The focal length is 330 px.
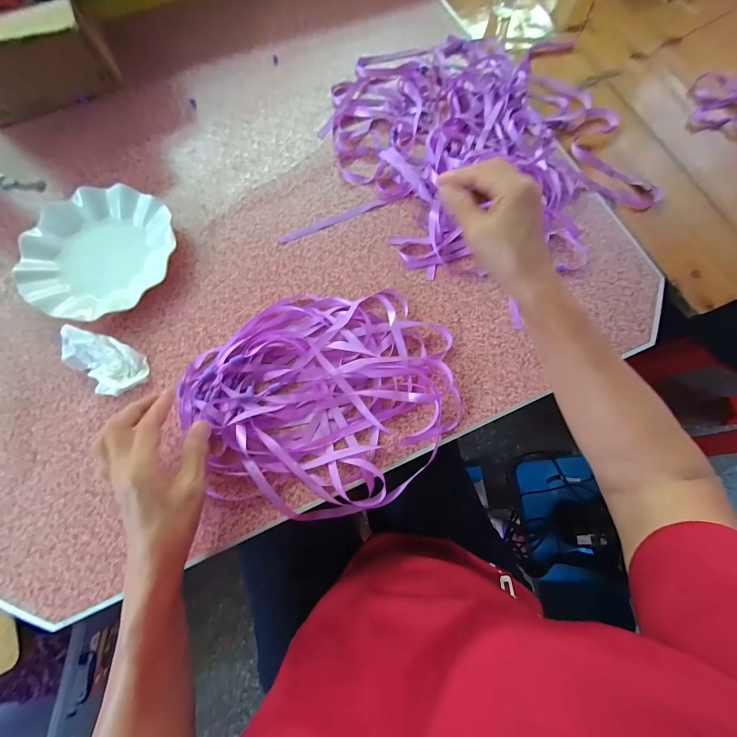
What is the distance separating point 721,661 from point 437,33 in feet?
2.650

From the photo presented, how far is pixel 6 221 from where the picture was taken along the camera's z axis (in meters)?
0.430

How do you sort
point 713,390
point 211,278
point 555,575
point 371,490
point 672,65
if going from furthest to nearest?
point 713,390 → point 555,575 → point 672,65 → point 211,278 → point 371,490

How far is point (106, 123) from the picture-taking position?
0.488 metres

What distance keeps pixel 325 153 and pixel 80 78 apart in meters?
0.363

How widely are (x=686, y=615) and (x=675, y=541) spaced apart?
1.68 inches

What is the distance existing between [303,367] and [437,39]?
58.8 centimetres

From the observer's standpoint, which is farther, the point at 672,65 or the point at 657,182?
the point at 672,65

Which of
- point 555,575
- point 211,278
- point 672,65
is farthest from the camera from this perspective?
point 555,575

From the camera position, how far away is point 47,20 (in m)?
0.375

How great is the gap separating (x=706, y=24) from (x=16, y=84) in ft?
3.474

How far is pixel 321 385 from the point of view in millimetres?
380

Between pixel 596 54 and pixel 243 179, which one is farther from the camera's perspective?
pixel 596 54

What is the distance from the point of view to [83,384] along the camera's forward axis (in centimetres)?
38.4

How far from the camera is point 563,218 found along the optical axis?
44.3 cm

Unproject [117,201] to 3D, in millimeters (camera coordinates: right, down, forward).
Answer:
(-328, -219, 431)

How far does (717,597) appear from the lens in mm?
198

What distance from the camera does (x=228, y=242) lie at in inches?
17.17

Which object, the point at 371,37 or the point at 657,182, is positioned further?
the point at 371,37

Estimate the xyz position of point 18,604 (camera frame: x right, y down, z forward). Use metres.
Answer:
(-0.347, 0.233, 0.326)

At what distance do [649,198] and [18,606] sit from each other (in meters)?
0.891

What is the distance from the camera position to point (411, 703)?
203 mm

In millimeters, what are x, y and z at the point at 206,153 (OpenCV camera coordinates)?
(-234, -311, 475)
